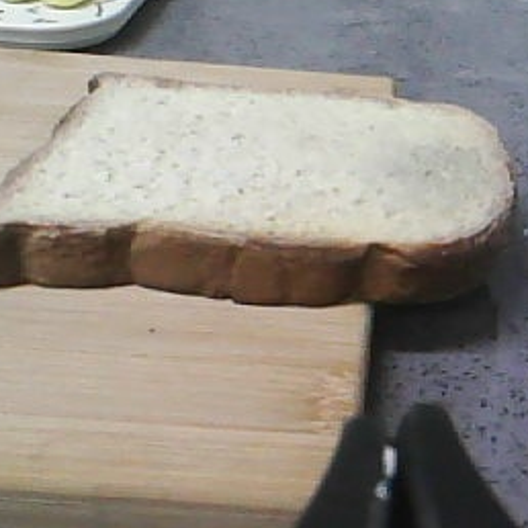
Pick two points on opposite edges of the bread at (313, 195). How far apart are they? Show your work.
Physical size ≈ 13.6 cm
Edges: (6, 178), (513, 207)
Apparent size = √((513 - 6)² + (207 - 178)²) = 508 px
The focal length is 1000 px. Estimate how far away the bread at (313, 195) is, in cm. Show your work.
Depth = focal length × physical size / apparent size = 1000 × 13.6 / 508 = 26.8 cm
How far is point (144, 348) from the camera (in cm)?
23.6
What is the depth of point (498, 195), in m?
0.280
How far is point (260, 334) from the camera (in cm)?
24.5
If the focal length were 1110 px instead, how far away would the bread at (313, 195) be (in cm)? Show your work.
Depth = focal length × physical size / apparent size = 1110 × 13.6 / 508 = 29.7 cm
